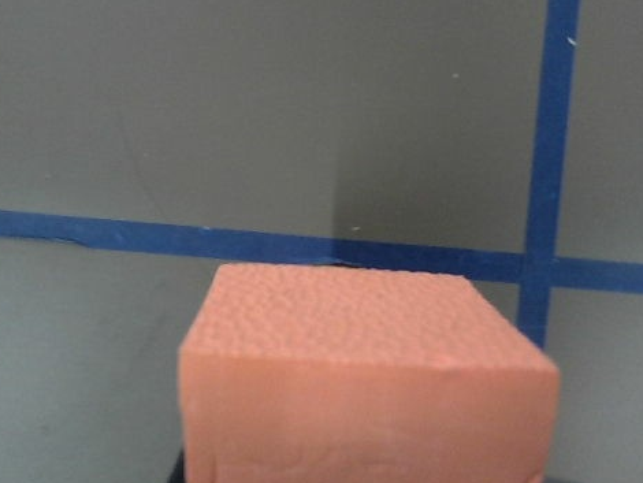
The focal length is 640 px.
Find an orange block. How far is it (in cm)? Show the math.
Pixel: (363, 405)
Endpoints: (181, 403), (556, 403)
Span in the image = 556 − 181 = 375 px
Physical span ≈ 5.9 cm
Distance from the camera = focal length × physical span ÷ span in the image = 640 × 5.9 ÷ 375 = 10.1 cm
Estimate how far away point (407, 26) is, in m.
0.194
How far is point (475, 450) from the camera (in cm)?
9.9
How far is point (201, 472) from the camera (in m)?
0.100
